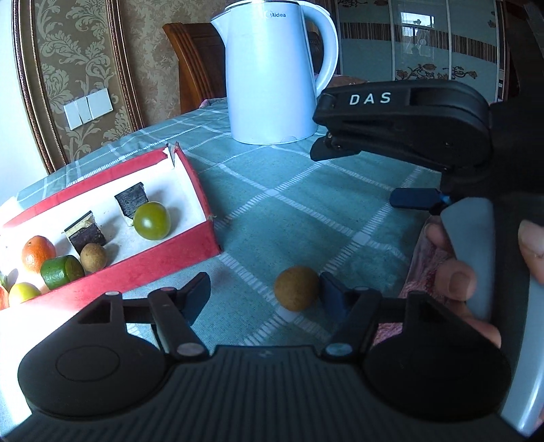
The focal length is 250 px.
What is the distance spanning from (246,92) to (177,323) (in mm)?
344

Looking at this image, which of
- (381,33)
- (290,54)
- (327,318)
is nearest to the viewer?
(327,318)

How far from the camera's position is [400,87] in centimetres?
8.4

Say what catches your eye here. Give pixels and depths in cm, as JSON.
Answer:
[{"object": "green checked tablecloth", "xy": [288, 204], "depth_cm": 24.4}]

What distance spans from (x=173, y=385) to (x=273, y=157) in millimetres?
308

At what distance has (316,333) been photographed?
13.7cm

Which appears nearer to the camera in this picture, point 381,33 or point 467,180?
point 467,180

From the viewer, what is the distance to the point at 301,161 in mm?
314

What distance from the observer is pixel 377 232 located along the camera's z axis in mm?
200

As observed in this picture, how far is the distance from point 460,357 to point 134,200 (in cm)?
25.7

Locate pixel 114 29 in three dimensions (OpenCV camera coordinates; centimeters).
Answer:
(-53.3, -65.7, 59.2)

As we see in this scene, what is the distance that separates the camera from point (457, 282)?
0.278ft

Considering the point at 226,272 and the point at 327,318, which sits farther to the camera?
the point at 226,272

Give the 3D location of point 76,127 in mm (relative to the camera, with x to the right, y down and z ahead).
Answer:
(-613, -285, 620)

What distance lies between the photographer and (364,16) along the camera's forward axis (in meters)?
2.35

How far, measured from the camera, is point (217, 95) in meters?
1.02

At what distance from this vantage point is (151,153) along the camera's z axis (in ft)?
0.99

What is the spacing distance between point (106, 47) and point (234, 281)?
3.028 ft
